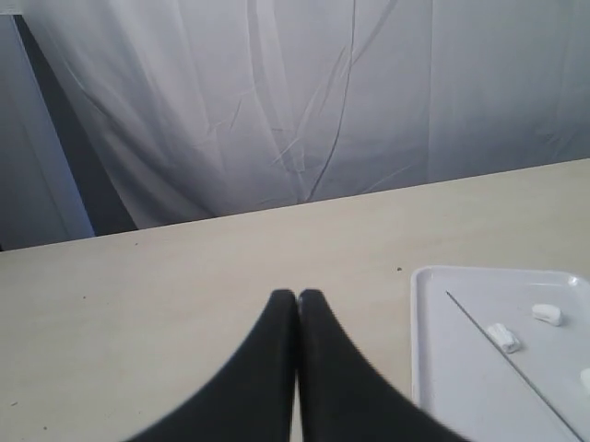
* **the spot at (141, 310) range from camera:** 56.5 centimeters
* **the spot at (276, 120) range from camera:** 81.7 centimeters
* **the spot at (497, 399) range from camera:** 40.4 centimeters
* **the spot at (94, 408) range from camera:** 44.6 centimeters
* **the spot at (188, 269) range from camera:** 63.1 centimeters
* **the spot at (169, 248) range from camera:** 68.4 centimeters
